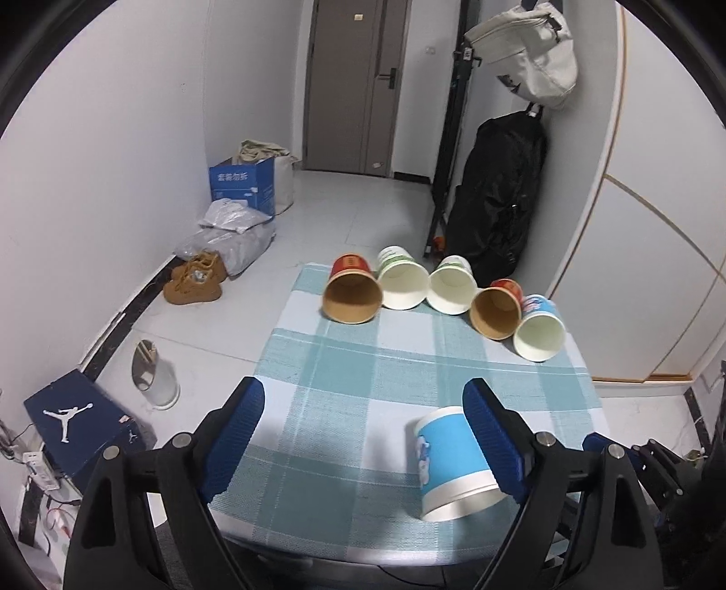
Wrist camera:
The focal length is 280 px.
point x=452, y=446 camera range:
17.7 cm.
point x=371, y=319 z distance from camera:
35.5 cm.
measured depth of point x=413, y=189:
225.8 cm.
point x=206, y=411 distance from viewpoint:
63.1 cm.
